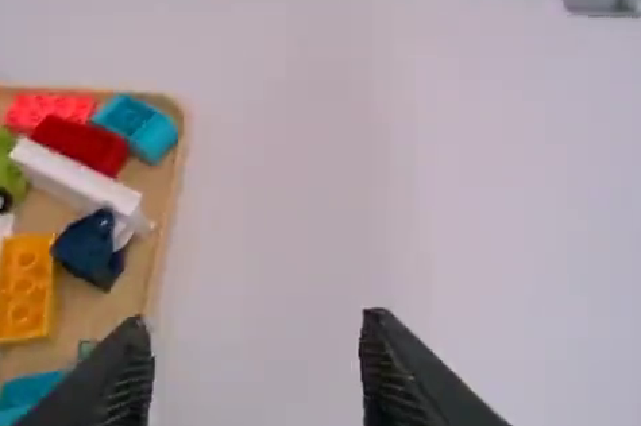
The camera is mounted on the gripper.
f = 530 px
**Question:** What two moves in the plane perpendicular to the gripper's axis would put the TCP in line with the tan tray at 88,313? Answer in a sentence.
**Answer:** To center the tan tray at 88,313 on the tool axis, the gripper moves 0.098 metres left and 0.151 metres down.

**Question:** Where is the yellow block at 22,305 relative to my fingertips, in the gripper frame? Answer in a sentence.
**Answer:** The hand-frame displacement from the fingertips to the yellow block at 22,305 is 0.129 metres left, 0.133 metres down and 0.153 metres forward.

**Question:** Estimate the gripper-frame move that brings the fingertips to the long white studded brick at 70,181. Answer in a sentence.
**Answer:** The hand-frame displacement from the fingertips to the long white studded brick at 70,181 is 0.113 metres left, 0.086 metres down and 0.210 metres forward.

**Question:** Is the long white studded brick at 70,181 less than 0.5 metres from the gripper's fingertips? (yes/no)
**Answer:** Yes.

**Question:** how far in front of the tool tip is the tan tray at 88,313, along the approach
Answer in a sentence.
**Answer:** Along the tool axis, the tan tray sits beyond the tool tip by 0.165 metres.

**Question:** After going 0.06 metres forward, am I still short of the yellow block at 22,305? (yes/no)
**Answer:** Yes.

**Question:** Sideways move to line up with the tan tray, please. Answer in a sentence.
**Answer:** I need to move sideways to line up with the tan tray, and the move is 0.098 metres left.

